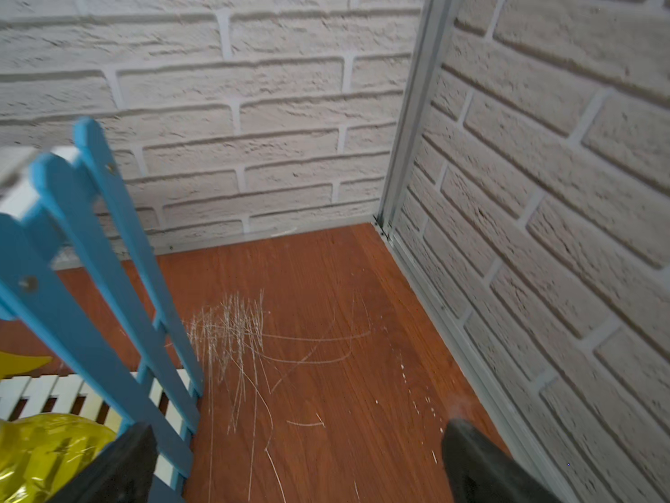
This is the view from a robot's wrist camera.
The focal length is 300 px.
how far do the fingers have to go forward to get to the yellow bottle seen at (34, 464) 6.7cm or so.
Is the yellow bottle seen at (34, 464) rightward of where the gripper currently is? No.
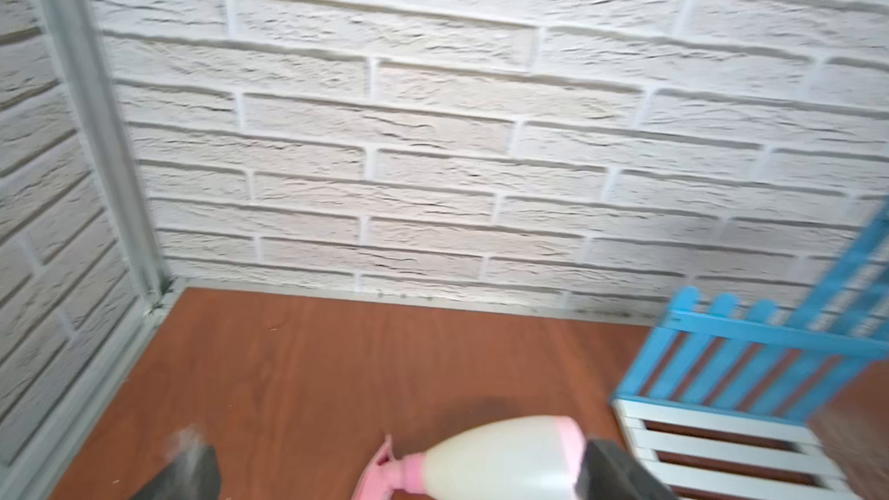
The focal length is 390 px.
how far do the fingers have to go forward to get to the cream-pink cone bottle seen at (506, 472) 14.2cm or so.
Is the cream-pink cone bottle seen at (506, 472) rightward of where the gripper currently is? Yes.
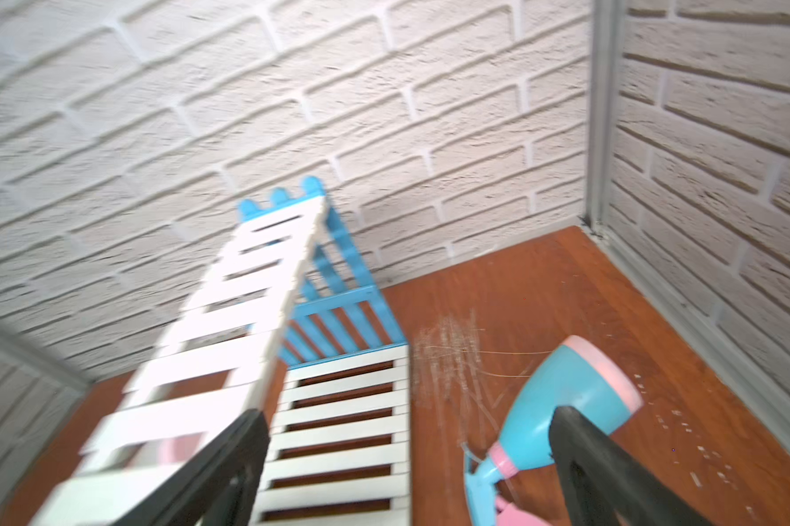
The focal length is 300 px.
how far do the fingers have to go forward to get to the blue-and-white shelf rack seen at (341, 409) 23.7cm or so.
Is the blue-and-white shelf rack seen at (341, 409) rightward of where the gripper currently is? No.
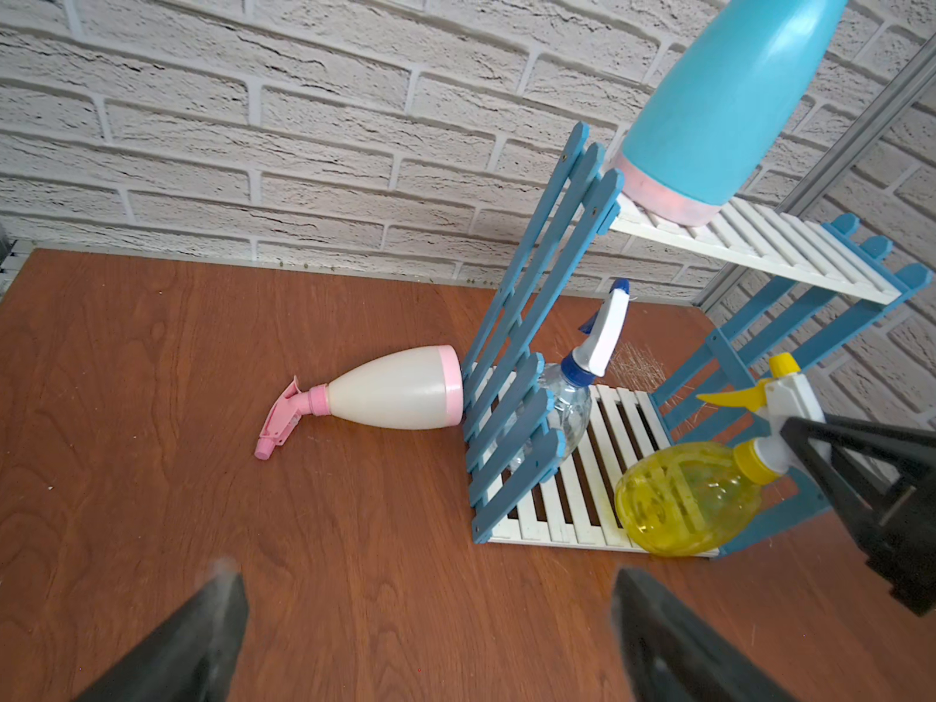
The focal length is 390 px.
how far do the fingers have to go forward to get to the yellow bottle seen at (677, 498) 19.9cm or so.
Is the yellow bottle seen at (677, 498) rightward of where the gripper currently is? Yes.
